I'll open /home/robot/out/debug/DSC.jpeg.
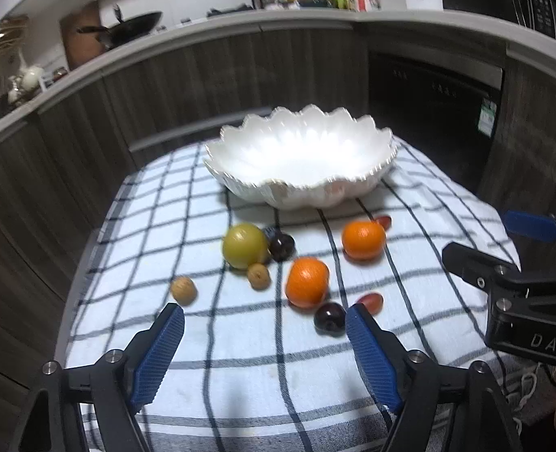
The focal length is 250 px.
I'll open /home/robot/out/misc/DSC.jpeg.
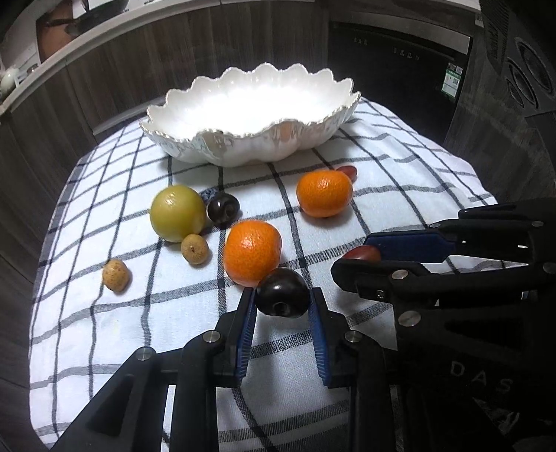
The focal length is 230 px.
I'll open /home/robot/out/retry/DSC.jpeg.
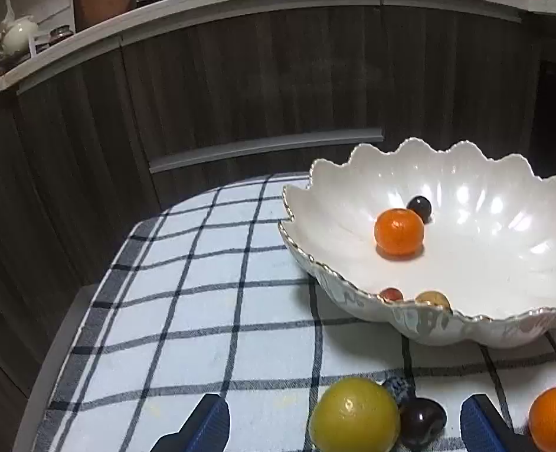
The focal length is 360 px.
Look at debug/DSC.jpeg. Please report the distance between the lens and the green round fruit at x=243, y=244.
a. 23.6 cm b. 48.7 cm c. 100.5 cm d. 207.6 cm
a. 23.6 cm
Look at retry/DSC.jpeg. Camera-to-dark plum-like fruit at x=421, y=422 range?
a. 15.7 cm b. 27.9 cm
a. 15.7 cm
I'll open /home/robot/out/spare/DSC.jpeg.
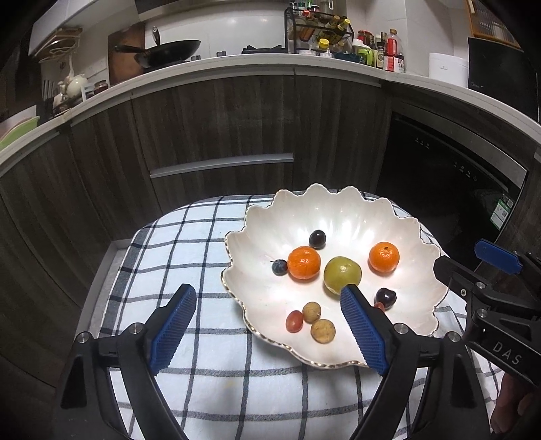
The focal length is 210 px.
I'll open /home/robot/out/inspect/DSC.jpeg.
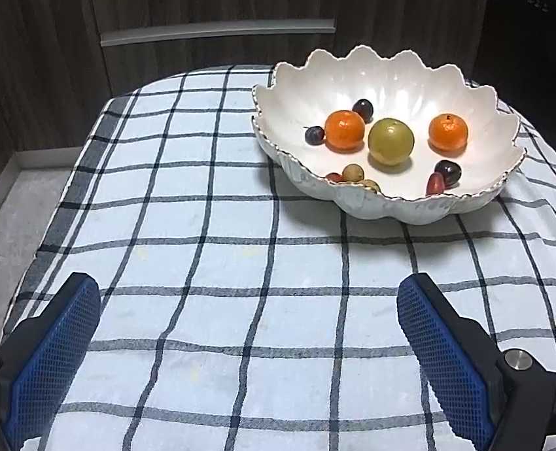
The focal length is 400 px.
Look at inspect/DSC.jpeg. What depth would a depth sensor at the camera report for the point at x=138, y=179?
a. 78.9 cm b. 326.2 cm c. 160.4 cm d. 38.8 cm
d. 38.8 cm
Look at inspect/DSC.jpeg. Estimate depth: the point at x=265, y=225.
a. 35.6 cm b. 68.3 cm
a. 35.6 cm
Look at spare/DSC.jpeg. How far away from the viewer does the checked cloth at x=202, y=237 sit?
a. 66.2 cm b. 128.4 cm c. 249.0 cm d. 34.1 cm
d. 34.1 cm
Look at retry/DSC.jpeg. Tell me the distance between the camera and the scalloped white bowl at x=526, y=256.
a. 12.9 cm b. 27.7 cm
b. 27.7 cm
